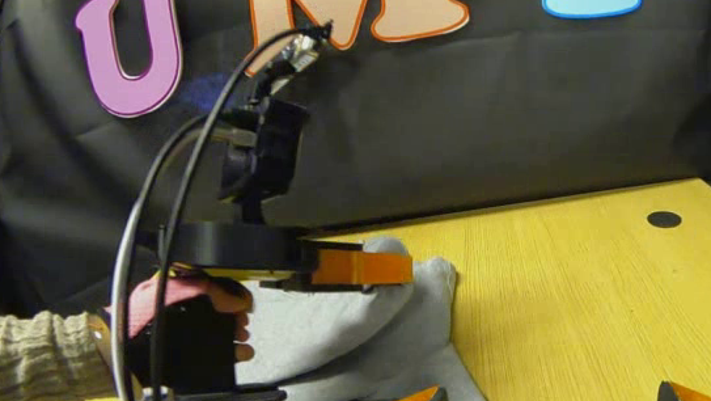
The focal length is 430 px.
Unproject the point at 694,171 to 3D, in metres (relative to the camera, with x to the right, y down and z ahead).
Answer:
(0.612, -0.073, 0.584)

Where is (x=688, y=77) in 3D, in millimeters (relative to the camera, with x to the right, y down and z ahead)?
(545, -263, 529)

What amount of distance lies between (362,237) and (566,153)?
38.8cm

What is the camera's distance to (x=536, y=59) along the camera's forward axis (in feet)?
1.939

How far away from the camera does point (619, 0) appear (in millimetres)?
522

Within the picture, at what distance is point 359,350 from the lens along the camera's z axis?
416mm

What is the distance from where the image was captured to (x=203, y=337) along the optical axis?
0.242 m

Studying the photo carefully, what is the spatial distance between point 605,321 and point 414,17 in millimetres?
564

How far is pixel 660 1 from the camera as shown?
0.501 meters

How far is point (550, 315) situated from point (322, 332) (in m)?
0.260

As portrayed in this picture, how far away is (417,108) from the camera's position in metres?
0.660

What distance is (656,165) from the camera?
0.598 meters

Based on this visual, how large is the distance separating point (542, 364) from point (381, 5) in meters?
0.612

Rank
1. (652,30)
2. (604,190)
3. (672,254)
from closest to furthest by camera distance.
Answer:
(672,254), (652,30), (604,190)

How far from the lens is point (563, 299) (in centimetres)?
42.2

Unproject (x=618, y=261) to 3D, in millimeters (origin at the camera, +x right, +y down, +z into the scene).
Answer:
(330, 90, 451)

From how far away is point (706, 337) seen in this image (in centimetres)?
28.1

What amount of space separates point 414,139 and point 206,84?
405 mm

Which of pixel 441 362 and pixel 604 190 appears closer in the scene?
pixel 441 362

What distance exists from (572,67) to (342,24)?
0.386 meters

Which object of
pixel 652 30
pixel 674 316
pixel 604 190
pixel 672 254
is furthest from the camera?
pixel 604 190

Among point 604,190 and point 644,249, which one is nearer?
point 644,249
